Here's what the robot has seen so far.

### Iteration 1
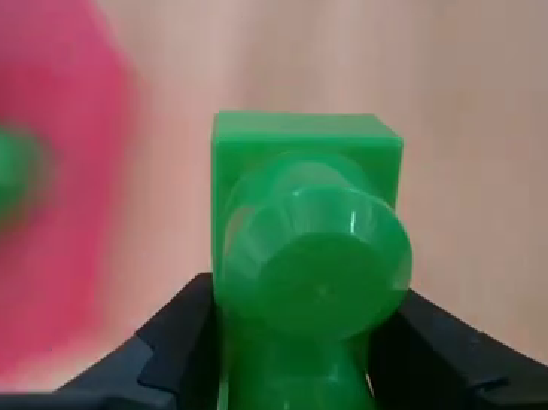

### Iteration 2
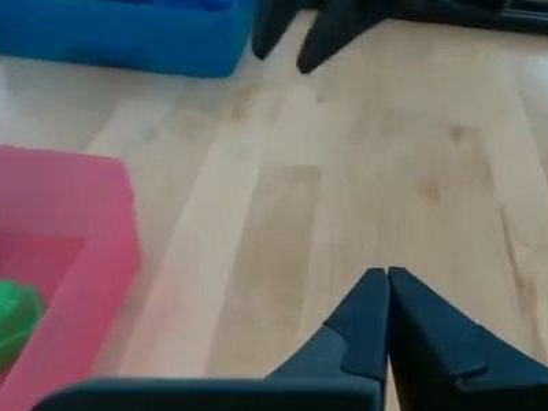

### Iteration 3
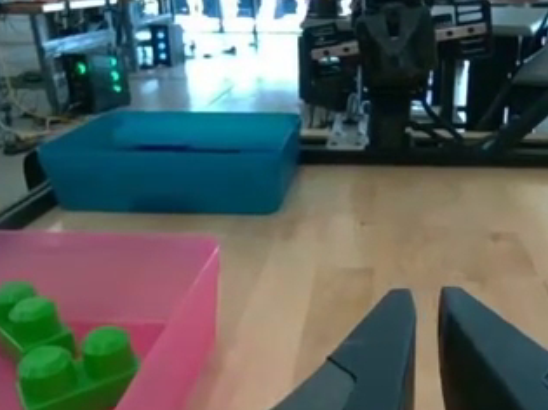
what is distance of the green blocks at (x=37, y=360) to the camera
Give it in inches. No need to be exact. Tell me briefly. It's about 13 inches away.
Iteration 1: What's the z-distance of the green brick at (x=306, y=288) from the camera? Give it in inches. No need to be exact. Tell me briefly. It's roughly 3 inches from the lens.
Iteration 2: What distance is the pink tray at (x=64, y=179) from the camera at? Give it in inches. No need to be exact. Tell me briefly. The camera is 11 inches from the pink tray at (x=64, y=179).
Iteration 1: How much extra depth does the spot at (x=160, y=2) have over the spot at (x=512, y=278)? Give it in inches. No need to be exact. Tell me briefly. The spot at (x=160, y=2) is farther by 2 inches.
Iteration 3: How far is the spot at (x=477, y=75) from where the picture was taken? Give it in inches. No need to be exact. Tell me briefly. The depth is 36 inches.
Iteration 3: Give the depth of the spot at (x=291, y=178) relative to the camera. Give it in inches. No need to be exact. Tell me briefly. About 27 inches.
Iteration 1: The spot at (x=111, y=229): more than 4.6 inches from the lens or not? yes
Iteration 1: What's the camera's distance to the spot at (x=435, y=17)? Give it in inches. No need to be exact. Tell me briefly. It's about 10 inches away.
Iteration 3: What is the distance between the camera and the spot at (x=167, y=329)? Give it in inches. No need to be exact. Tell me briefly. It's roughly 12 inches from the lens.
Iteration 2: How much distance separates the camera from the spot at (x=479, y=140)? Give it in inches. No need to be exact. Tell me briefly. That's 15 inches.
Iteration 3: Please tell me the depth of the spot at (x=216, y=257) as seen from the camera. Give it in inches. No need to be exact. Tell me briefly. Close to 15 inches.
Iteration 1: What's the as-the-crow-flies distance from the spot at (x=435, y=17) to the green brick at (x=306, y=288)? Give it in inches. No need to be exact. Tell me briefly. Straight line: 9 inches.
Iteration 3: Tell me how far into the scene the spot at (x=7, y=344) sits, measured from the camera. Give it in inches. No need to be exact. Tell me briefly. Somewhere near 15 inches.
